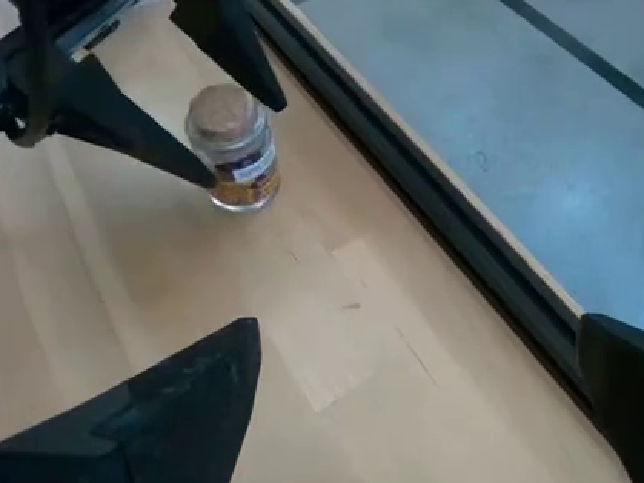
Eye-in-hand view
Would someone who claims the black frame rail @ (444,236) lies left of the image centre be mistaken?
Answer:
yes
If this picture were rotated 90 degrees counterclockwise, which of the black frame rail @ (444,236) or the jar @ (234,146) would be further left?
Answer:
the jar
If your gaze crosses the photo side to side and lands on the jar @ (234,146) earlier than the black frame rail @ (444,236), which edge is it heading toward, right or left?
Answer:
right
